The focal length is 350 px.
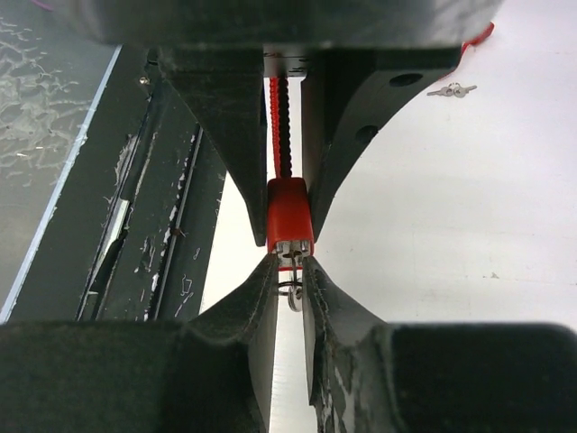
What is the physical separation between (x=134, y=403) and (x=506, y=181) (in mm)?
421

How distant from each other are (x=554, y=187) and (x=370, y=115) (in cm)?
36.7

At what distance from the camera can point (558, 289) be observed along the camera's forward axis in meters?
0.322

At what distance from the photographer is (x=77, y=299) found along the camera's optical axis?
311 mm

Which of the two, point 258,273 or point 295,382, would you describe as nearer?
point 258,273

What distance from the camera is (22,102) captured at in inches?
15.99

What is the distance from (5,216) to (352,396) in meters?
0.416

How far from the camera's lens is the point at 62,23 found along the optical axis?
0.466 meters

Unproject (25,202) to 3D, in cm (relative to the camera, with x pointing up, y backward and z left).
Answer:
(1.8, -35.1, 26.8)

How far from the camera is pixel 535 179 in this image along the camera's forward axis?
0.372m

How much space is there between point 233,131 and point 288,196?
0.048 m

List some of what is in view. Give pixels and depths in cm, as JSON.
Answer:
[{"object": "small metal key", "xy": [290, 287], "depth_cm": 15.3}]

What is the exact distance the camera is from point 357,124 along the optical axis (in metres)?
0.109

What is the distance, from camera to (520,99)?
1.376 feet

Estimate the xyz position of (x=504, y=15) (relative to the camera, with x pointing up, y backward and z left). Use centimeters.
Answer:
(28.3, -48.2, -29.4)

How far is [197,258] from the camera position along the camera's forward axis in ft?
1.146

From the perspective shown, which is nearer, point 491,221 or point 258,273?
point 258,273

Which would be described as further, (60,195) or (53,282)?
(60,195)
